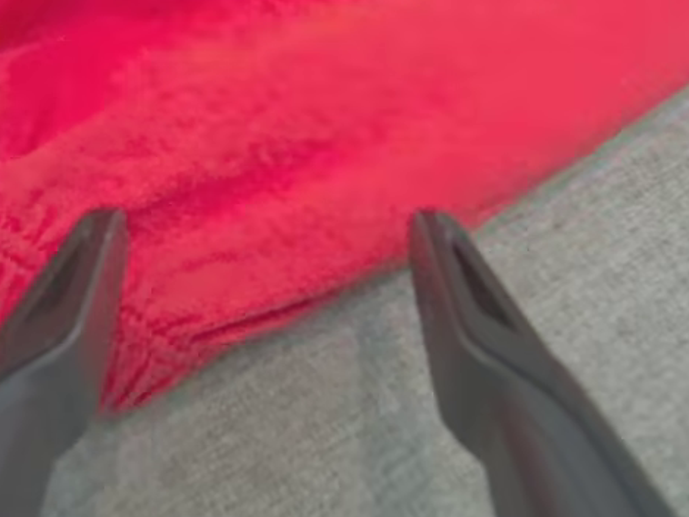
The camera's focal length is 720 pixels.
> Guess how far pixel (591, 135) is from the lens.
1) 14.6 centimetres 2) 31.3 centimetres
1) 14.6 centimetres
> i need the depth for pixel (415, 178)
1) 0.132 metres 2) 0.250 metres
1) 0.132 metres
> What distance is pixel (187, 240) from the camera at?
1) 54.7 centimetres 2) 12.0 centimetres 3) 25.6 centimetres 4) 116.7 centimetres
2) 12.0 centimetres
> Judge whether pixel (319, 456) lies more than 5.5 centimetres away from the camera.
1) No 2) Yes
2) Yes
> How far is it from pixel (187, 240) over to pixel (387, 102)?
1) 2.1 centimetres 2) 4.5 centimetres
2) 4.5 centimetres
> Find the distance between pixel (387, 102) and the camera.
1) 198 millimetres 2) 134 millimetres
2) 134 millimetres
